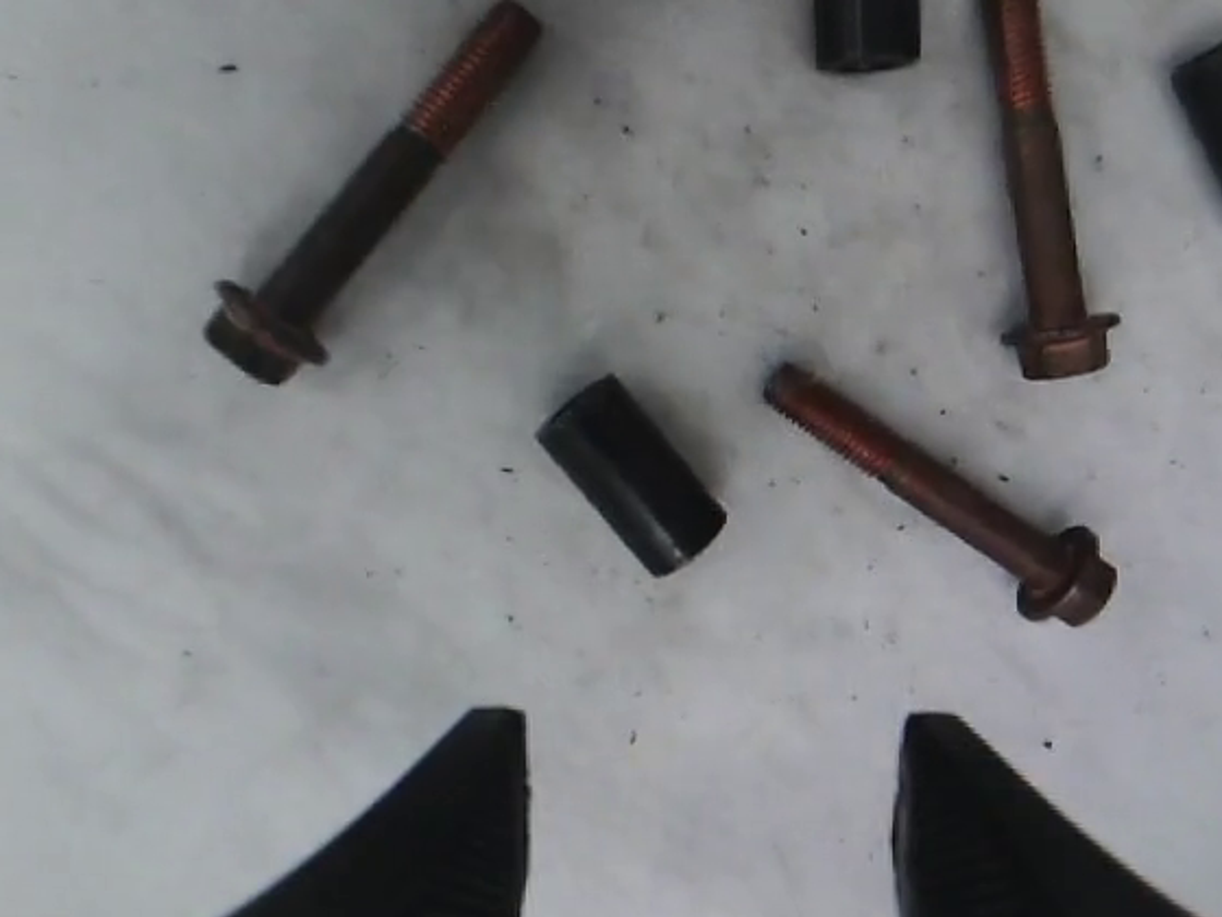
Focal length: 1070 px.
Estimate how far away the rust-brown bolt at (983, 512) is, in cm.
19.4
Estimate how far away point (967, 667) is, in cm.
21.4
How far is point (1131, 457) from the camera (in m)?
0.21
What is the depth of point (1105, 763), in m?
0.22
